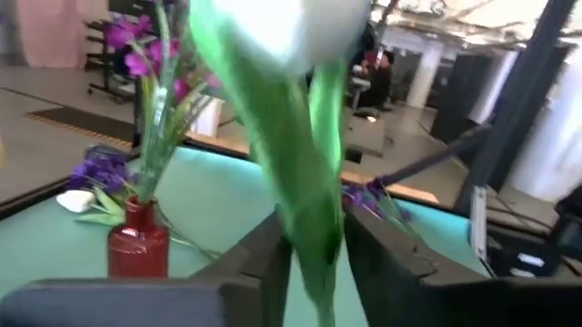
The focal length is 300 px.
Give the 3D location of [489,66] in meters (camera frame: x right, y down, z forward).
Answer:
(2.840, -1.443, 4.222)

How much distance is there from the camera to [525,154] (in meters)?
3.493

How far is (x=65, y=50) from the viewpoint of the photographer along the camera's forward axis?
441.6 centimetres

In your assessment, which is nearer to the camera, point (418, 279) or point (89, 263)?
point (418, 279)

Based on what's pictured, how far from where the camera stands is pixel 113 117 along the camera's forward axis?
327.3 centimetres

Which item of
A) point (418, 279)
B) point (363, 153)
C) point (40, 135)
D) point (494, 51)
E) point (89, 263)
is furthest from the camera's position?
point (494, 51)

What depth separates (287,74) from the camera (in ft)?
0.245

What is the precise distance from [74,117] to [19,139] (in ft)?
2.319

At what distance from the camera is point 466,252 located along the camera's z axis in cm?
57.0

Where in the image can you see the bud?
(309, 22)

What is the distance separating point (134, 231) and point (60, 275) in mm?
139

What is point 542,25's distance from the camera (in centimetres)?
52.3

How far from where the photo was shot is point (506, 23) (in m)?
4.016

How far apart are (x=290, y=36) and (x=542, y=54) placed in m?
0.677

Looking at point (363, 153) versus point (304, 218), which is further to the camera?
point (363, 153)

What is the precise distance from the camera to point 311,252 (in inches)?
3.83

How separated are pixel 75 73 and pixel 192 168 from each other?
532.5 centimetres

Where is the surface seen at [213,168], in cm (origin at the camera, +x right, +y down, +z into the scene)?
(-18.3, 0.5, 66.9)
